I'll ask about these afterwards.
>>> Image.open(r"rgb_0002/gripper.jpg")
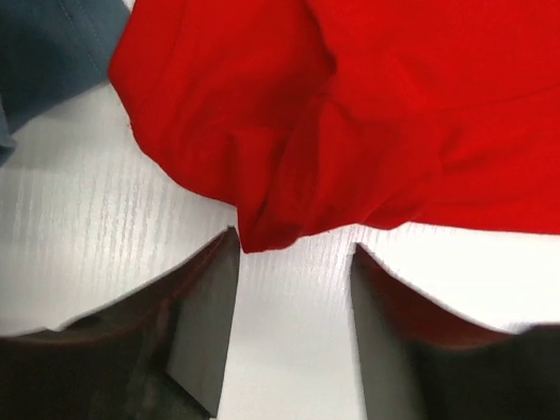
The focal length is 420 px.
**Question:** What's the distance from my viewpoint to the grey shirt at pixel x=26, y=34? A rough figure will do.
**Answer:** 17 cm

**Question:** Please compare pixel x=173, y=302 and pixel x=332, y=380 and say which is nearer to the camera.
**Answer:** pixel x=173, y=302

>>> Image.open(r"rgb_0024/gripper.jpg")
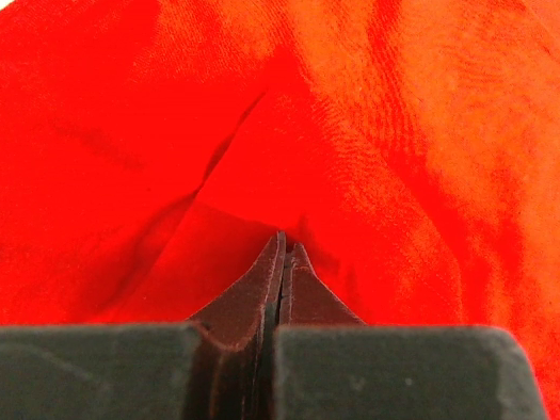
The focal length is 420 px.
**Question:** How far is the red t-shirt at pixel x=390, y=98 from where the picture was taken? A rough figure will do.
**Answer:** 15 cm

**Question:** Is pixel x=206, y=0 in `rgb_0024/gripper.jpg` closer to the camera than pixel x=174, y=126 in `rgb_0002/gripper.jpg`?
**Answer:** yep

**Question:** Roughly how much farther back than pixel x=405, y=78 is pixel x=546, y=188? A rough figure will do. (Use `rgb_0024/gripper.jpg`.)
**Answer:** 3 cm

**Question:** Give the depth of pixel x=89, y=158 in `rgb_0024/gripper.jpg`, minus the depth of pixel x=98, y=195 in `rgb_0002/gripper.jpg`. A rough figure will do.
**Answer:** -6 cm

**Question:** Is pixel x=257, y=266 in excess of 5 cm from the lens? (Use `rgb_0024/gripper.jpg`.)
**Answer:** yep

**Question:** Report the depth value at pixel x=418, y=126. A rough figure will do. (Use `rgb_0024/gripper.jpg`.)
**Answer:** 15 cm

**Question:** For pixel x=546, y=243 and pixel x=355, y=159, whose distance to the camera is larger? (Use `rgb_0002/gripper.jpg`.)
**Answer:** pixel x=546, y=243

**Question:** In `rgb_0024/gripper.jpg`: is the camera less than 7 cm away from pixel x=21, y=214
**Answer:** nope

